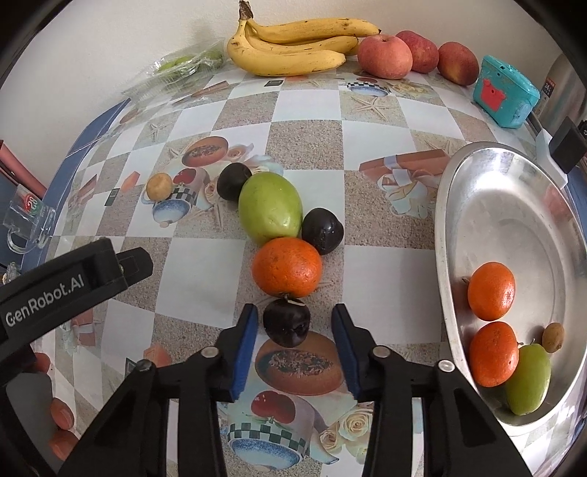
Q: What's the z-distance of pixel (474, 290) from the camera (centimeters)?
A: 10.3
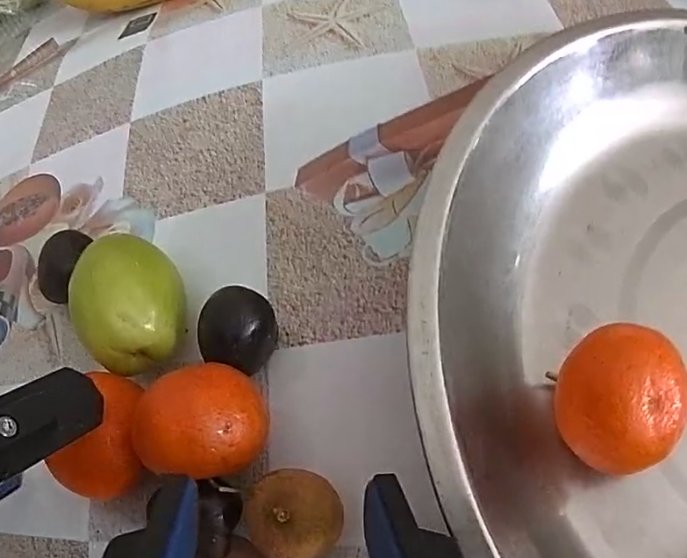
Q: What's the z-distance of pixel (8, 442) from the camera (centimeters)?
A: 10.0
